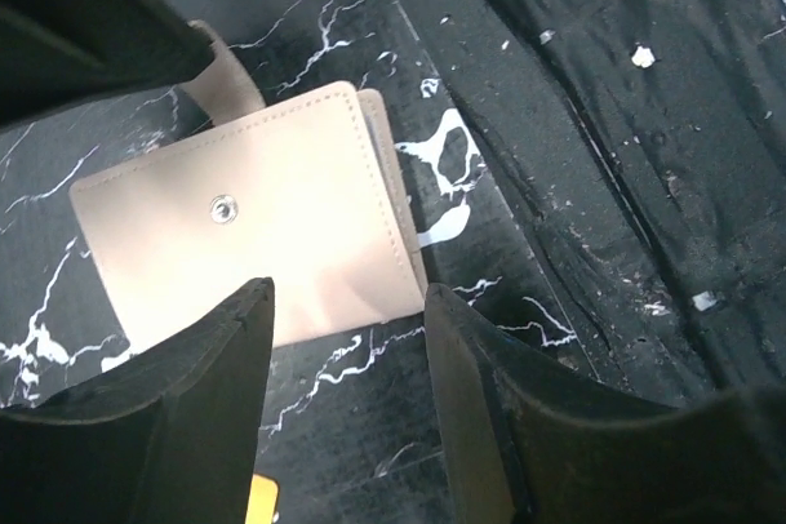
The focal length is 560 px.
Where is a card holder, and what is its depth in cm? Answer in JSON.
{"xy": [267, 198], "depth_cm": 18.4}
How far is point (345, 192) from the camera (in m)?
0.180
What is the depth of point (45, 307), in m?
0.231
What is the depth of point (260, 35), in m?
0.206
